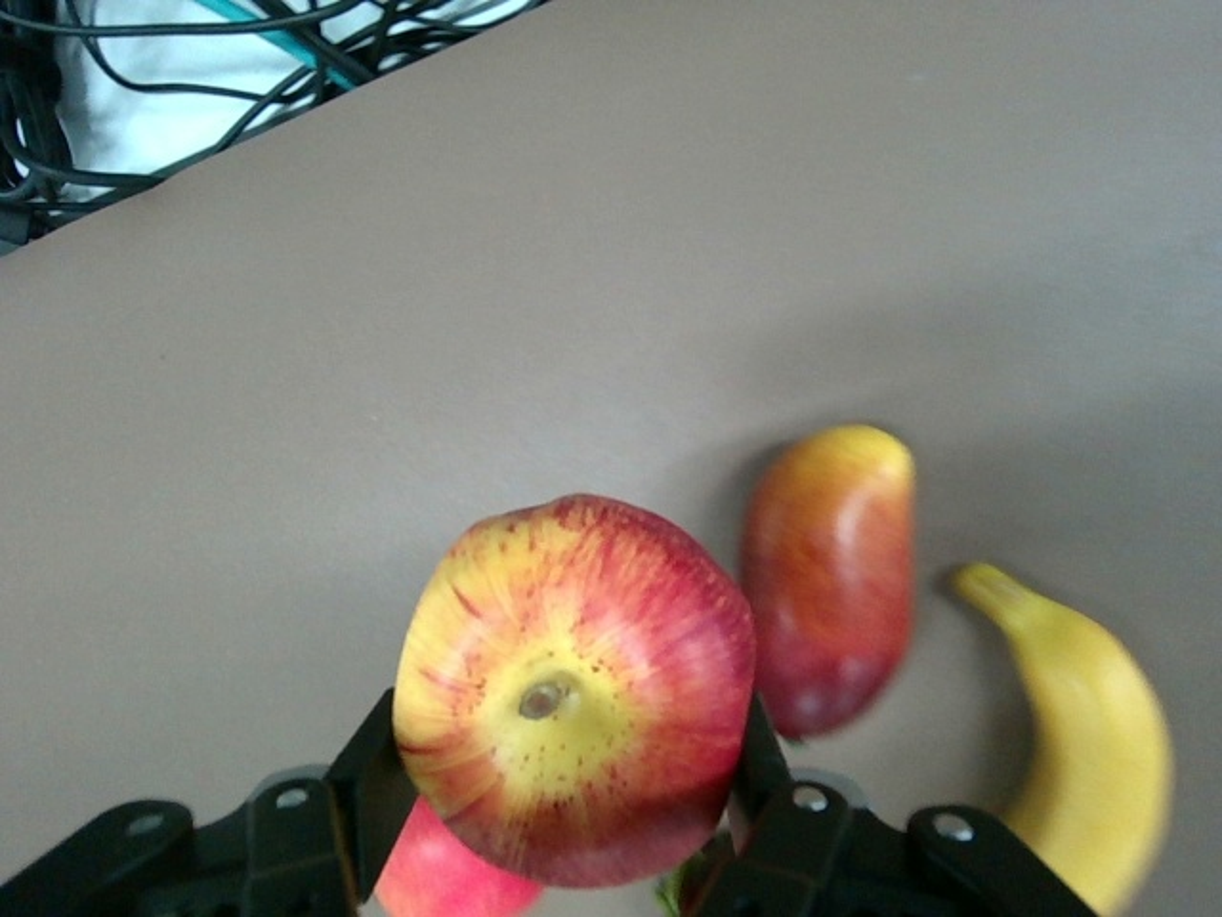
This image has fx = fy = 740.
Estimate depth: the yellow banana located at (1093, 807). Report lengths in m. Its depth is about 0.264 metres.
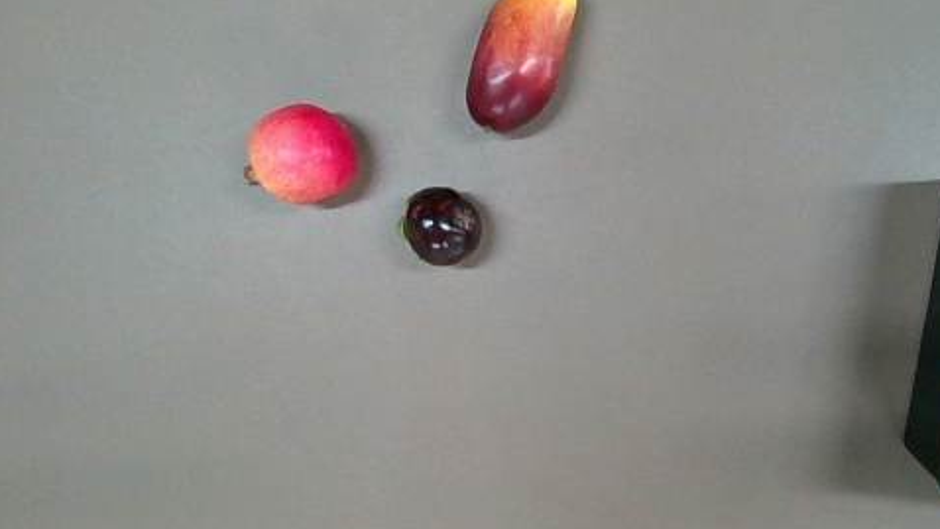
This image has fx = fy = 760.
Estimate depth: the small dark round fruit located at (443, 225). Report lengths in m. Its depth is about 0.574 metres.
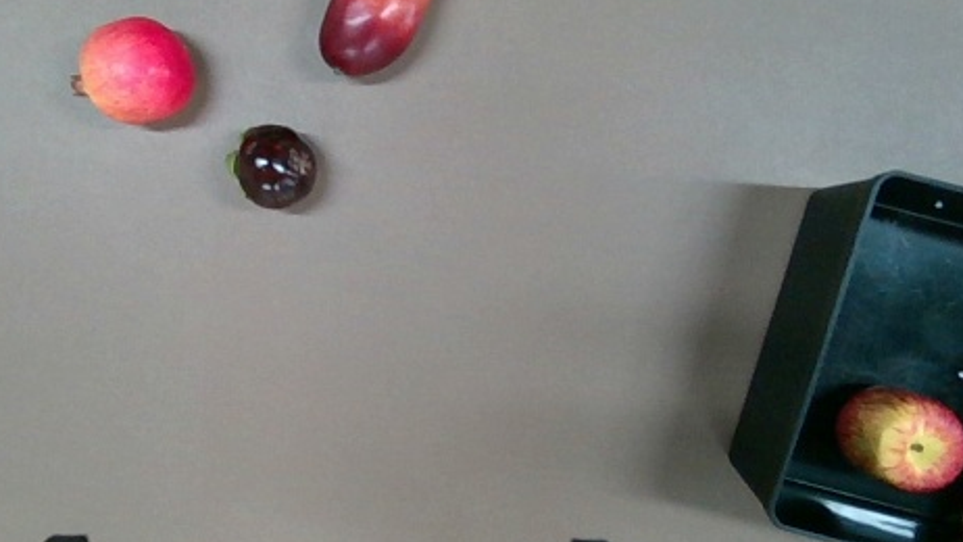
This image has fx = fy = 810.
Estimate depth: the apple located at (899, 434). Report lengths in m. Its depth is about 0.548 metres.
